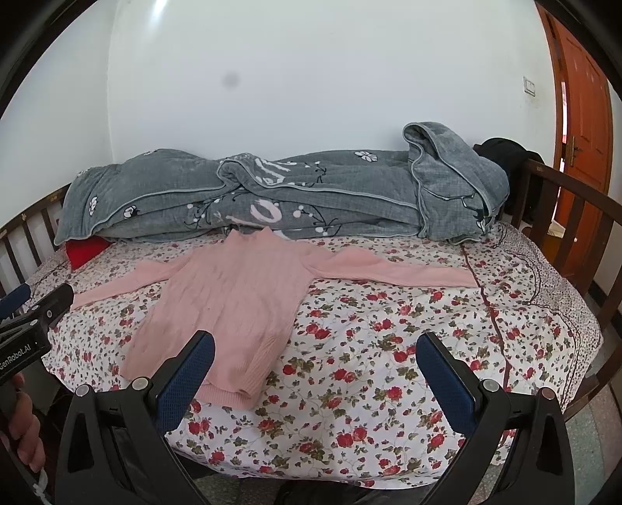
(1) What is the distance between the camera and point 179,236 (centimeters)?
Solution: 74.4
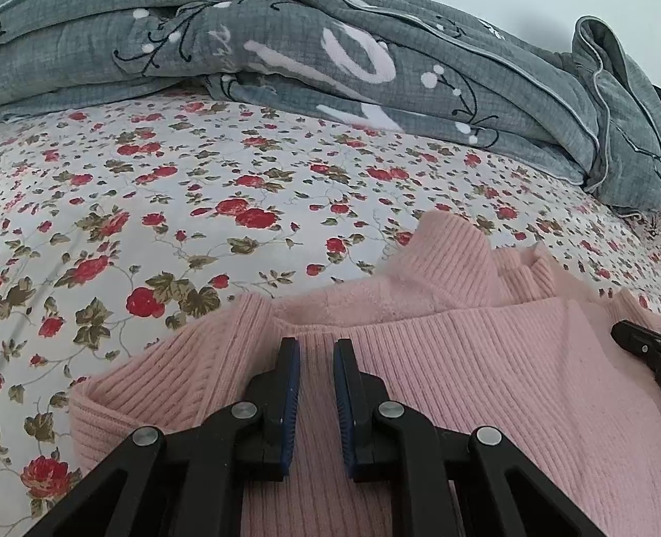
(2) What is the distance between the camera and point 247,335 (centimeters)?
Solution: 10.9
